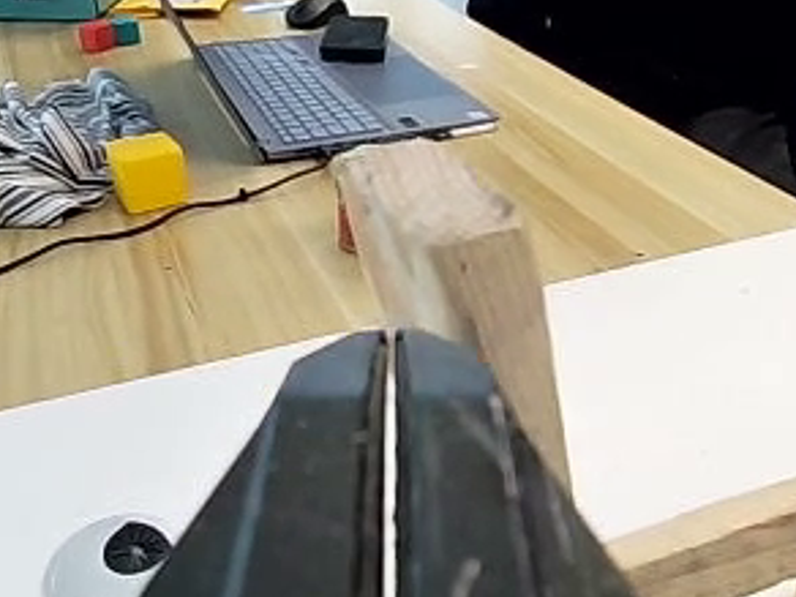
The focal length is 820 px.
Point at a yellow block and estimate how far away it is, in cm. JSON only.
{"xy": [148, 170], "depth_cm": 63.7}
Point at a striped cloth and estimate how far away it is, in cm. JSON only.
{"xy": [9, 162], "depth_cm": 64.7}
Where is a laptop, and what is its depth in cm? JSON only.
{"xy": [301, 102], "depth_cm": 81.2}
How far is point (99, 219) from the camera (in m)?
0.634
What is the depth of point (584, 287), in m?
0.541
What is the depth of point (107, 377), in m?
0.492
